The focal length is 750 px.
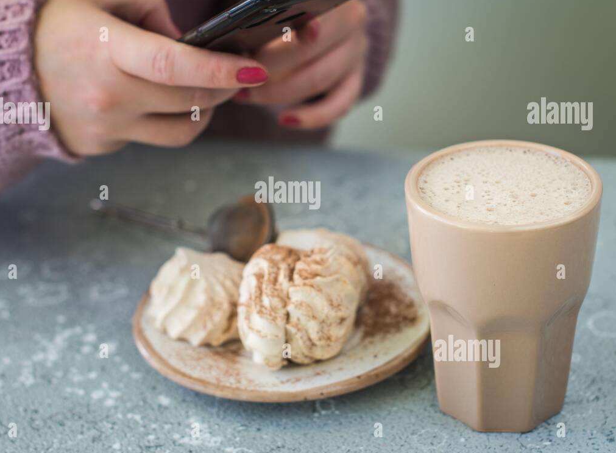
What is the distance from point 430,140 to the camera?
212cm

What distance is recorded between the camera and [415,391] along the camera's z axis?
0.57 metres

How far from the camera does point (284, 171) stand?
3.13 ft

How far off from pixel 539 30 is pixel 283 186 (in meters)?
1.31

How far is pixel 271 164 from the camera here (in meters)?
0.97

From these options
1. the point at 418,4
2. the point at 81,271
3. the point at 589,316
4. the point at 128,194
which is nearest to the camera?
the point at 589,316

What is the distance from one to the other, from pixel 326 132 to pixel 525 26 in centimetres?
96

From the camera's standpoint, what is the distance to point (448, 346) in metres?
0.51

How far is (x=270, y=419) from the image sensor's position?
556mm

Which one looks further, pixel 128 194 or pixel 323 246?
pixel 128 194

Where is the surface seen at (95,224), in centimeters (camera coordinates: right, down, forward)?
(-24, 0, 86)

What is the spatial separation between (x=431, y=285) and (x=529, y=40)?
1667 mm

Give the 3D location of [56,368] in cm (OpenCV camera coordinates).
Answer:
(-21, 12, 62)

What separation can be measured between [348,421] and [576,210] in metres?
0.22

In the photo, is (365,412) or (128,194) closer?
(365,412)

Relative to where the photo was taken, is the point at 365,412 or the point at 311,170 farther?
the point at 311,170

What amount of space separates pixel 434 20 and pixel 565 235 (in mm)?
1675

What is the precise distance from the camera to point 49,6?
67 centimetres

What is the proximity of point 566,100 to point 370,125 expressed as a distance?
53cm

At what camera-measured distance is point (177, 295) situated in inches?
23.7

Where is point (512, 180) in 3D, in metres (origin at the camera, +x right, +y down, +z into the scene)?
(0.14, -0.03, 0.50)

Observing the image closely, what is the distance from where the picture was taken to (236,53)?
2.18ft

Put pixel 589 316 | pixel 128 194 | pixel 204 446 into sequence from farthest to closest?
pixel 128 194, pixel 589 316, pixel 204 446
